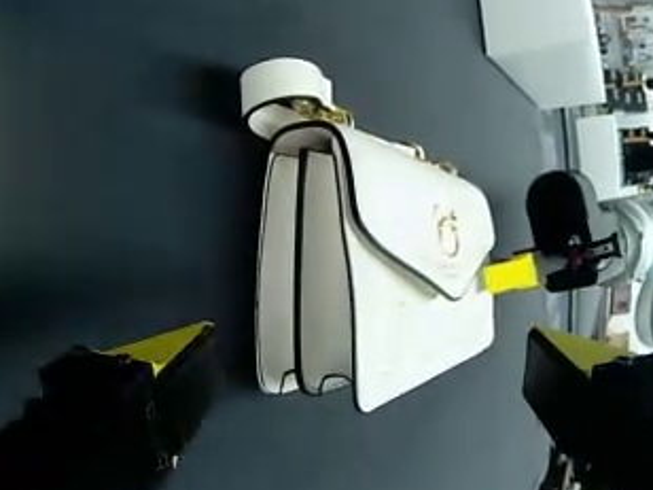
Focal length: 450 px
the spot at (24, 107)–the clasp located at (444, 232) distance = 0.236 meters
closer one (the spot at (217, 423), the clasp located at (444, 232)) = The spot at (217, 423)
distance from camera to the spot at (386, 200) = 0.221 meters
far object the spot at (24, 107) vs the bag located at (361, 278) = The bag located at (361, 278)
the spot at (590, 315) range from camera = 1.692 meters
